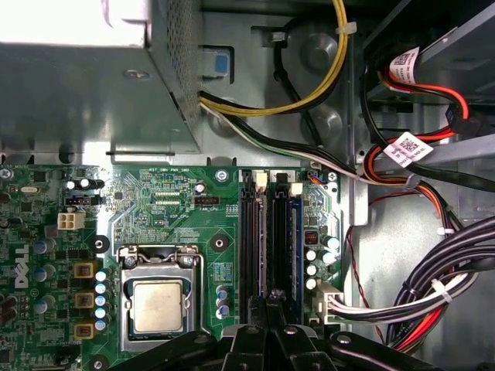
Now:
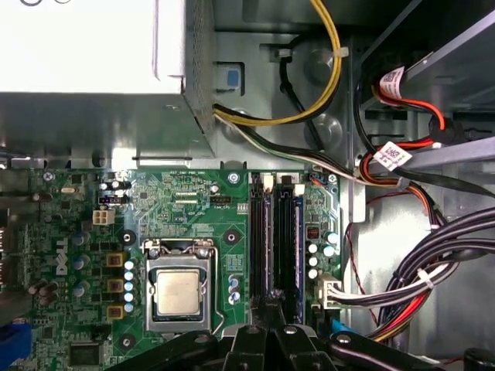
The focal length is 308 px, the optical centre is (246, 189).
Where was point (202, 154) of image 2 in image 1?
[186, 149]
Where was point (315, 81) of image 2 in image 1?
[313, 69]
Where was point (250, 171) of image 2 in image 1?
[240, 169]
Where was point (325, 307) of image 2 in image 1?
[325, 322]
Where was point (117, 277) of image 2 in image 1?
[87, 289]
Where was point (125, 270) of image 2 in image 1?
[97, 282]
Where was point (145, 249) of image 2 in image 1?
[120, 257]
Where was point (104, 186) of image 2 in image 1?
[71, 185]
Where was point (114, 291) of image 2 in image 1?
[83, 306]
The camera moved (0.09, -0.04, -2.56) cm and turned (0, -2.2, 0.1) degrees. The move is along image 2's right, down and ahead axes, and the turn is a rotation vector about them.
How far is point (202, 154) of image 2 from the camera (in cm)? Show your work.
In image 1: (186, 149)
Lens distortion: small
Corrected for the turn = (186, 149) rotated by (0, 2.2, -0.1) degrees = (198, 149)
Disparity in y = 149 - 154 = -5 px, too small to triangulate
Depth ≈ 21.2 cm
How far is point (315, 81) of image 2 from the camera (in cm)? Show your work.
In image 1: (313, 69)
Lens distortion: small
Corrected for the turn = (313, 69) rotated by (0, 2.2, -0.1) degrees = (325, 68)
Disparity in y = 68 - 81 = -13 px
Pixels from centre = 68 - 189 = -121 px
Depth = (focal length · move down - pixels from centre · move ahead) / disparity = (308 · (-0.04) - (-121) · (-2.56)) / (-13) = (-12.32 - 309.76) / (-13) = -322.08 / (-13) = 24.8 cm
